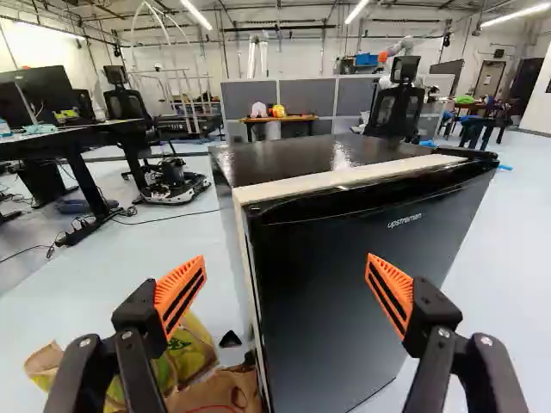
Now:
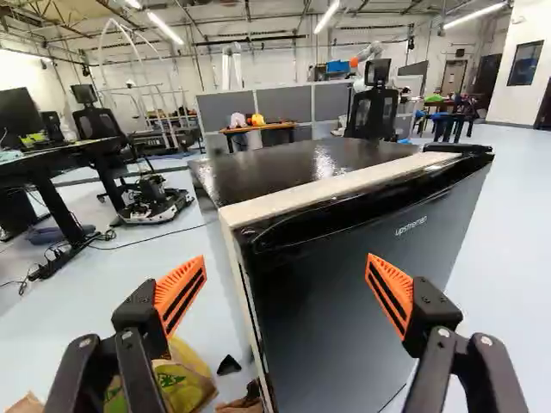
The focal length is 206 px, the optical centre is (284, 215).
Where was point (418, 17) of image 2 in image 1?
[457, 13]
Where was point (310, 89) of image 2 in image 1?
[334, 83]
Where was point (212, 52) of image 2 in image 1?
[239, 38]
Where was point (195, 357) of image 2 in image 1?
[202, 328]
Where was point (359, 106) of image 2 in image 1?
[382, 103]
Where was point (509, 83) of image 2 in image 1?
[548, 90]
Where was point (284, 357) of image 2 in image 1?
[279, 321]
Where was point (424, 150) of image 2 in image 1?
[432, 152]
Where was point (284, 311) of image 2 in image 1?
[282, 279]
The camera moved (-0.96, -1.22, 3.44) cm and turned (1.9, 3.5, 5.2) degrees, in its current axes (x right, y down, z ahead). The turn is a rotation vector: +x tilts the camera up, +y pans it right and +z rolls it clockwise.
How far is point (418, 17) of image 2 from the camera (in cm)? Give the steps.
Same point in image 1: (457, 13)
Lens distortion: too large to triangulate
Depth ≈ 599.4 cm
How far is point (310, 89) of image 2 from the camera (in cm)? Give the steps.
Same point in image 1: (334, 83)
Lens distortion: small
Without the rotation = (334, 83) rotated by (-1.9, -3.5, -5.2) degrees = (309, 91)
Disparity in y = 91 - 89 = 2 px, too small to triangulate
Depth ≈ 282.1 cm
